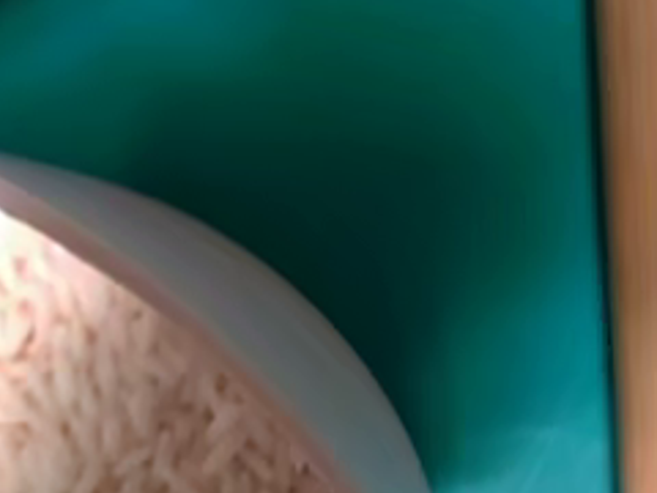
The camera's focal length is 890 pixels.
Q: From this vantage point, how far off is point column 455, row 310?
(A) 102 mm (B) 674 mm (C) 192 mm (D) 360 mm
A: (A) 102 mm
Q: Point column 297, row 86 — depth?
(A) 395 mm (B) 799 mm (C) 196 mm (D) 97 mm
A: (D) 97 mm
Q: the depth at point column 414, row 461?
(A) 59 mm (B) 33 mm (C) 106 mm (D) 191 mm
A: (C) 106 mm
